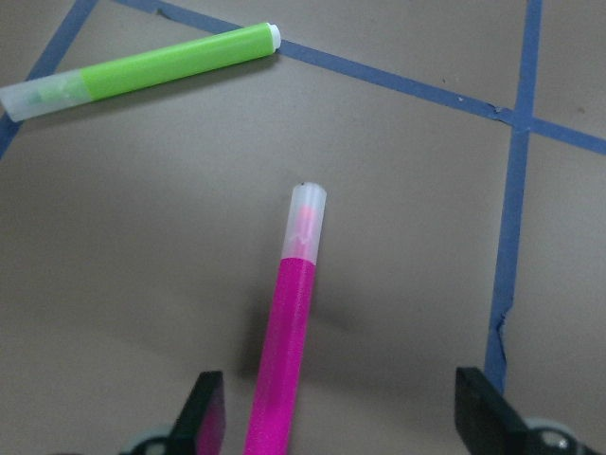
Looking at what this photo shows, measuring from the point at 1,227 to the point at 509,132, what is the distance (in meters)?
0.249

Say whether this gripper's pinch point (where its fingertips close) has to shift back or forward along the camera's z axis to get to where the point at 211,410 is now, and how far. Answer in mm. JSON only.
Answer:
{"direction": "back", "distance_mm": 31}

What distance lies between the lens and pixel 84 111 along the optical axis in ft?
0.691

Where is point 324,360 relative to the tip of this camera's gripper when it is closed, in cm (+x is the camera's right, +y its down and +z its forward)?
(-0.4, -0.2, 2.3)

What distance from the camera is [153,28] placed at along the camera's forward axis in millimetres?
232

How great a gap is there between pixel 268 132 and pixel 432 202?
88 mm

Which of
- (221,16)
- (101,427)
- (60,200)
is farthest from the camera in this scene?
(221,16)

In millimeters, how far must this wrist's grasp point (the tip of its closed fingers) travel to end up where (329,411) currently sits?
23

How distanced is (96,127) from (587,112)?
10.26 inches

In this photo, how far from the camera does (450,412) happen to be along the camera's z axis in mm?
182

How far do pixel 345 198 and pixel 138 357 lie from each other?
11.3 cm

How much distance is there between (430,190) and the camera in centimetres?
21.7

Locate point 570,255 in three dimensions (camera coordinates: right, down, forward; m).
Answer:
(0.129, 0.014, 0.213)

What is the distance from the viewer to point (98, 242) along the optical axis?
190mm

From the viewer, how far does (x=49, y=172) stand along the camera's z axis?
0.198m

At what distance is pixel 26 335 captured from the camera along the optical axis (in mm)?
174

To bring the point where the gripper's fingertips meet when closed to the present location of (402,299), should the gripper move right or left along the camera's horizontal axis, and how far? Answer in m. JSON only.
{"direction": "right", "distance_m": 0.032}

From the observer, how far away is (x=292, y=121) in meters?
0.222

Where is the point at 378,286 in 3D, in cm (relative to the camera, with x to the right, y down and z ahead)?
(3.3, 2.6, 19.7)

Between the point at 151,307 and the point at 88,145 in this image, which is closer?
the point at 151,307

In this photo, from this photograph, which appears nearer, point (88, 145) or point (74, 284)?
point (74, 284)

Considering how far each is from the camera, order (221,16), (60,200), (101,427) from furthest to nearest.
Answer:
(221,16) > (60,200) > (101,427)

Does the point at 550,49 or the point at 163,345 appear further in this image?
the point at 550,49

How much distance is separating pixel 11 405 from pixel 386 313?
0.152 m

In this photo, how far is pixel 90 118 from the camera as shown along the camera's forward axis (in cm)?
21.0

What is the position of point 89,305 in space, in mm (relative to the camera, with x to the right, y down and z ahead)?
(-88, 32, 180)

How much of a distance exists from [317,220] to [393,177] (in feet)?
0.161
